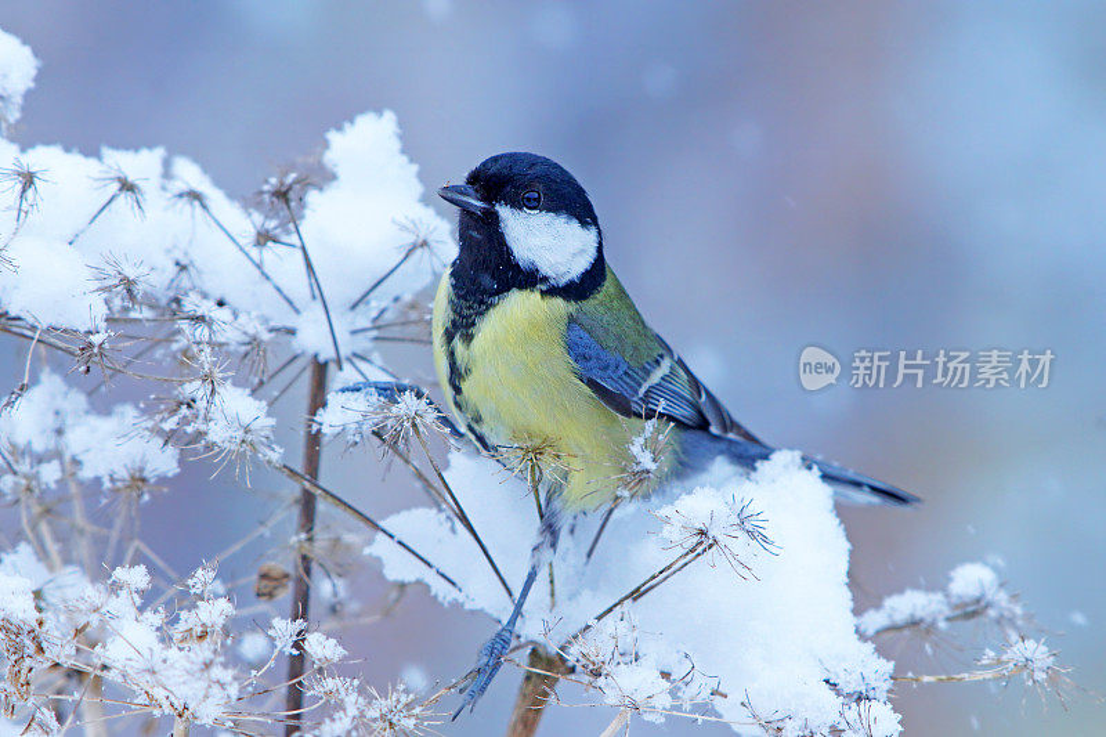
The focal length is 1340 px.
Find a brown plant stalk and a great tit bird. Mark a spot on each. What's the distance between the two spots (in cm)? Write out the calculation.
Brown plant stalk: pixel (304, 544), depth ≈ 29.3 cm
Great tit bird: pixel (570, 361), depth ≈ 35.6 cm
Gap in the image plane ≈ 7.1 cm
Depth gap = 35.6 − 29.3 = 6.3 cm
Straight-line distance = √(gap in the image plane² + depth gap²) = √(7.1² + 6.3²) = 9.5 cm
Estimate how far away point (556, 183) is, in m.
0.351
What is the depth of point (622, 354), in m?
0.369
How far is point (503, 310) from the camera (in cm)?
35.3
